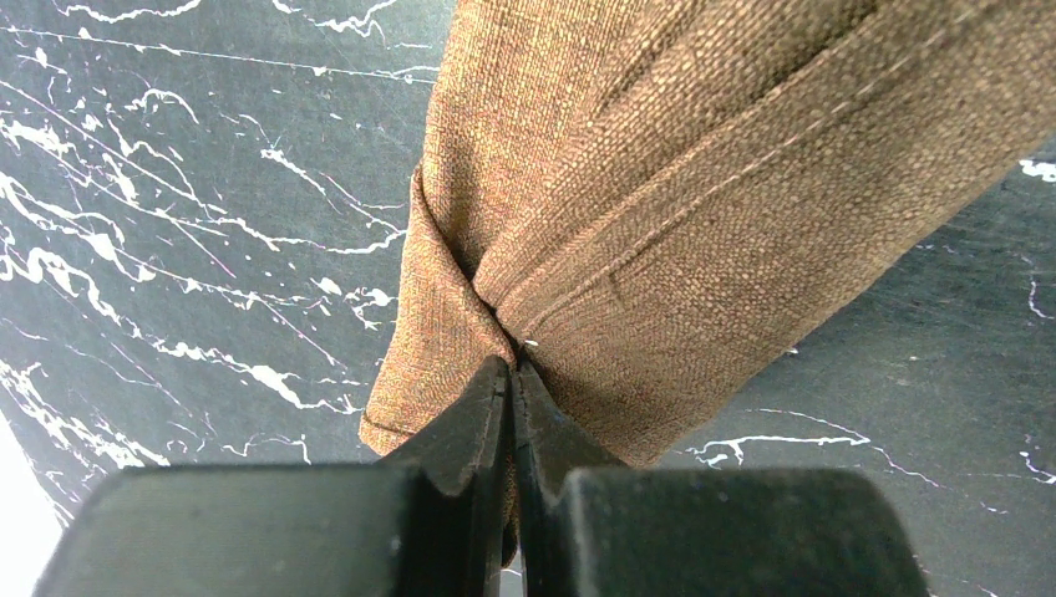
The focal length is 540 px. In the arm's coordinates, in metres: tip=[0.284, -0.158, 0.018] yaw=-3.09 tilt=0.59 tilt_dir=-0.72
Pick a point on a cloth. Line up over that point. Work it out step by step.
Cloth: at (697, 187)
Where the gripper would land: (523, 352)
Offset right in the picture ≈ 0.044 m
Offset up in the picture ≈ 0.060 m
Picture right, in the arm's axes = (cos(yaw), sin(yaw)) = (cos(-3.09), sin(-3.09)) = (-0.999, -0.052)
Picture up, in the arm's axes = (-sin(yaw), cos(yaw)) = (0.052, -0.999)
Move = offset right * picture right + offset up * picture up = 0.044 * (-0.999, -0.052) + 0.060 * (0.052, -0.999) = (-0.041, -0.062) m
New position = tip + move = (0.284, -0.158) + (-0.041, -0.062) = (0.243, -0.220) m
Distance to move = sqrt((-0.041)^2 + (-0.062)^2) = 0.074 m
Lined up to begin with (within 0.02 m)? 0.074 >= 0.02, so no
